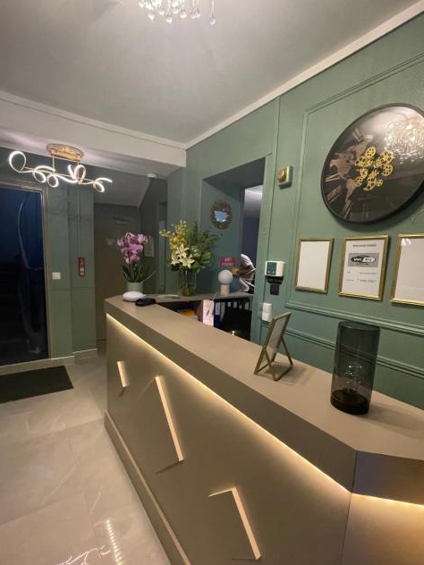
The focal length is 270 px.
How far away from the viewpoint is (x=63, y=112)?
2.64 m

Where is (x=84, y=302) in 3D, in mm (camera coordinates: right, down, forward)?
(-1871, 318, 4008)

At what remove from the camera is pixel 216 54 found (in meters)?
1.85

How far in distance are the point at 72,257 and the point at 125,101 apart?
7.36ft

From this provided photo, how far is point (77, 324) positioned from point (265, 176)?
10.9 feet

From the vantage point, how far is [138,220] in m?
5.08

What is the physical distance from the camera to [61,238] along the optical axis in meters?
3.71

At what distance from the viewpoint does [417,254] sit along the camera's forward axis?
138 centimetres

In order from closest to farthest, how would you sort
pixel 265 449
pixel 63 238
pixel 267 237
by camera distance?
pixel 265 449, pixel 267 237, pixel 63 238

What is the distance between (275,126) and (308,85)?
0.33 meters

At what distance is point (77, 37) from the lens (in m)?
1.77

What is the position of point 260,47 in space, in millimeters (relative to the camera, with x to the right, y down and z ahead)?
(303, -1434, 1776)

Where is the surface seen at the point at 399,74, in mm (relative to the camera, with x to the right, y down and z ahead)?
(984, -1080, 1486)

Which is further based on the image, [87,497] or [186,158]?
[186,158]

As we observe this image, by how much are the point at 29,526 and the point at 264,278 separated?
2.23 m

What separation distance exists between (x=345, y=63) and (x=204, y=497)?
248 centimetres

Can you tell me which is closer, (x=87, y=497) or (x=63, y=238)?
(x=87, y=497)

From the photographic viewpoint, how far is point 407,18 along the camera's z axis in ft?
4.79

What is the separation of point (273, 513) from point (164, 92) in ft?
9.00

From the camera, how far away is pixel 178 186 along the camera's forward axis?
341 centimetres

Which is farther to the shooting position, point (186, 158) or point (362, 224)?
point (186, 158)

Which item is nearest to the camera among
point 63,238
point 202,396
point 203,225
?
point 202,396

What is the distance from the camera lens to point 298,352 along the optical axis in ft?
6.46
